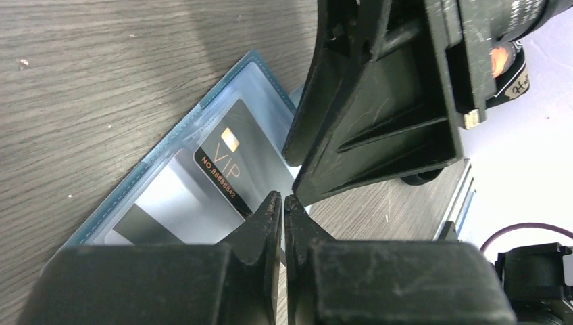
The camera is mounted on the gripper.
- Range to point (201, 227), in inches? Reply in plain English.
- In this image, the depth of point (201, 227) is roughly 5.5 in.
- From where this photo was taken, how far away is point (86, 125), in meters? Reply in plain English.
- Point (86, 125) is at a depth of 0.121 m.
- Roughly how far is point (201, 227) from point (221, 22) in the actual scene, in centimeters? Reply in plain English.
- As the crow flies, point (201, 227) to point (221, 22) is 12.1 cm.
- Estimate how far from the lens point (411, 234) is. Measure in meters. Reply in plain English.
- Along the camera's viewing axis, point (411, 234) is 0.359 m out.
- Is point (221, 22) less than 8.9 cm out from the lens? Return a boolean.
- False
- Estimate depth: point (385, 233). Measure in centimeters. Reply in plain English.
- The z-distance from the camera to point (385, 233) is 31.0 cm.
